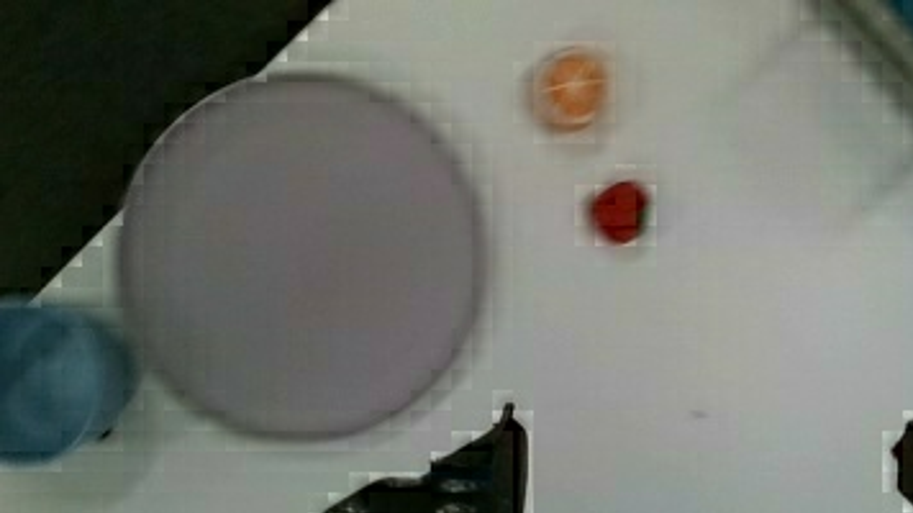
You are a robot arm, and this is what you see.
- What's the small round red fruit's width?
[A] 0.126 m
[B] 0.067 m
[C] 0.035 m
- [C]
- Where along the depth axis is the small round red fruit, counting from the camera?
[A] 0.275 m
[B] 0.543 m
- [B]
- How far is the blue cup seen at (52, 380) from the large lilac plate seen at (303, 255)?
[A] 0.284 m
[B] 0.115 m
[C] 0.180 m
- [C]
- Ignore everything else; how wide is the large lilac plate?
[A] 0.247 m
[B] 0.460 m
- [A]
